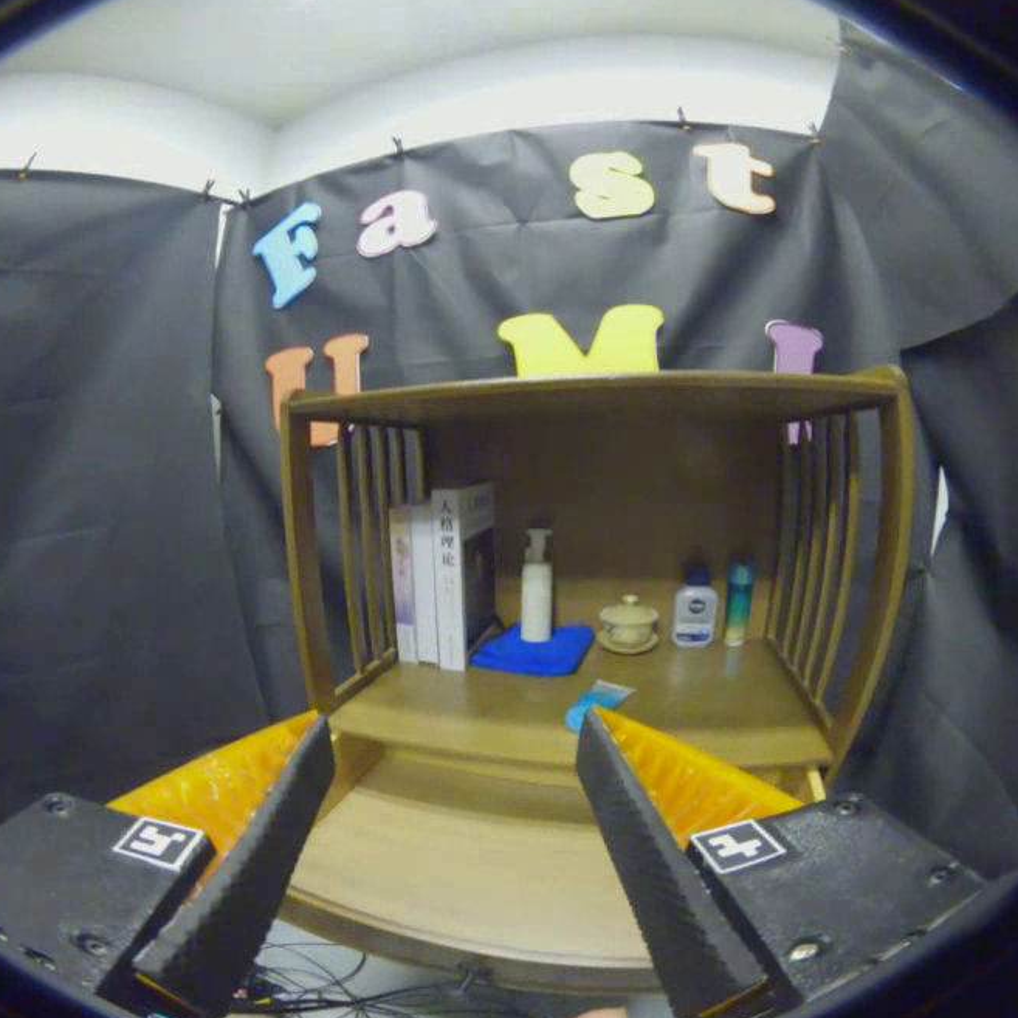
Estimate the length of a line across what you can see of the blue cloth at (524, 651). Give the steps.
Actual size ≈ 15.3 cm
Edges: (476, 651), (586, 651)
Apparent size = 586 − 476 = 110 px
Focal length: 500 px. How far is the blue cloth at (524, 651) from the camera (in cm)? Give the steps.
Distance = focal length × actual size ÷ apparent size = 500 × 15.3 ÷ 110 = 69.5 cm
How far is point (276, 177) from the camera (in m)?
1.260
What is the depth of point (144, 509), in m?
1.070
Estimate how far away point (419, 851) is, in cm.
40.8
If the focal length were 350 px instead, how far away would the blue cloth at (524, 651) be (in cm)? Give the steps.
Distance = focal length × actual size ÷ apparent size = 350 × 15.3 ÷ 110 = 48.7 cm
